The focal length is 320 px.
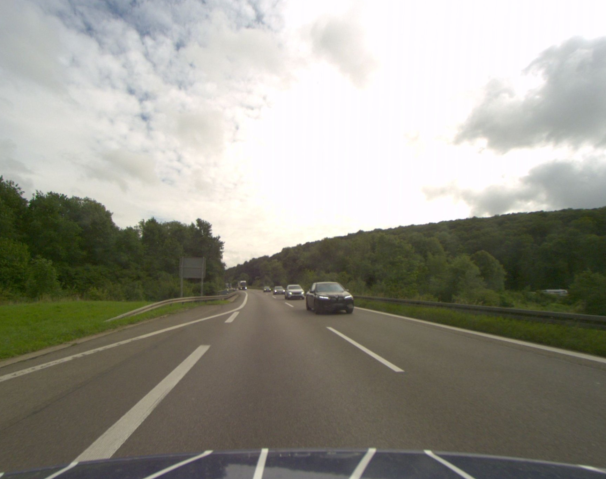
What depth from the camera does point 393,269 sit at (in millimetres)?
78972

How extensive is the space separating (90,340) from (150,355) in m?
3.76

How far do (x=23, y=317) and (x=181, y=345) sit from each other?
10265 millimetres

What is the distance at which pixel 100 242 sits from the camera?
53.1 m

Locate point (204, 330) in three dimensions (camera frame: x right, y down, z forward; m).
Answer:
(-3.82, 3.48, 11.45)

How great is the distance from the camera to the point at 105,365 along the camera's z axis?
20.6ft

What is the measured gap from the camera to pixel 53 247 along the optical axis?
41.5m

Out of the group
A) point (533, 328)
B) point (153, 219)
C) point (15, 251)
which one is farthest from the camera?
point (153, 219)

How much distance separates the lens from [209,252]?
72543 mm

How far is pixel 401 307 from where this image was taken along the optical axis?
16138 mm

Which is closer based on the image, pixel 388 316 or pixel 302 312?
pixel 388 316

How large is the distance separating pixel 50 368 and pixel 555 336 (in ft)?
37.4

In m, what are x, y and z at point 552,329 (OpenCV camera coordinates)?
(6.15, 2.32, 8.51)

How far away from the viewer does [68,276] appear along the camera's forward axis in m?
42.1

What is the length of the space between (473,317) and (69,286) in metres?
49.5

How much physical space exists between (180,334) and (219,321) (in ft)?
12.9

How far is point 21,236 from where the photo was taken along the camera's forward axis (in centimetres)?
3895

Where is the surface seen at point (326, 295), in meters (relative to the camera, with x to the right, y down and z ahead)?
(1.28, 3.35, 18.76)

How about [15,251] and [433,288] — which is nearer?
[15,251]

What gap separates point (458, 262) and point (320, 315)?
7576cm

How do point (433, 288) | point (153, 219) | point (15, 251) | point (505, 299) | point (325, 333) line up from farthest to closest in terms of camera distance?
point (433, 288) → point (153, 219) → point (505, 299) → point (15, 251) → point (325, 333)

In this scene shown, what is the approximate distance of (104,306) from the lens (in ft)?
63.1

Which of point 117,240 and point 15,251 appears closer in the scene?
point 15,251
